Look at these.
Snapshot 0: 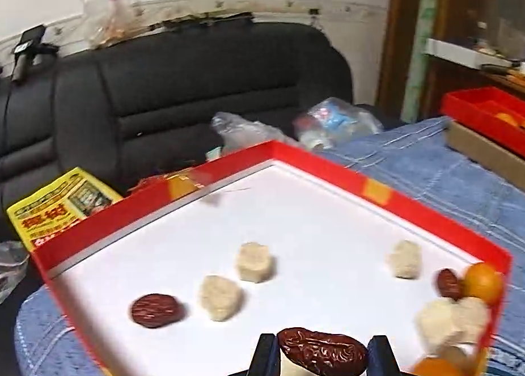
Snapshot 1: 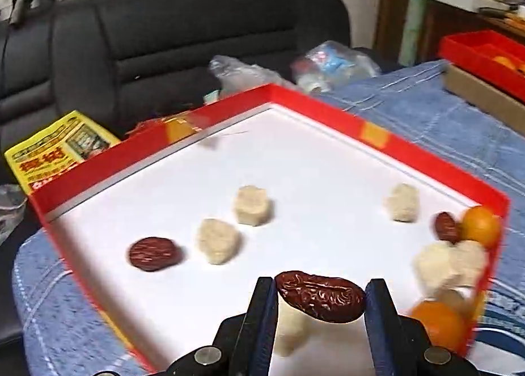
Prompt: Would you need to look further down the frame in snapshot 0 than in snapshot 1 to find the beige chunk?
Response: yes

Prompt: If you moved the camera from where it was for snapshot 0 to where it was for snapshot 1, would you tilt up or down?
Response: down

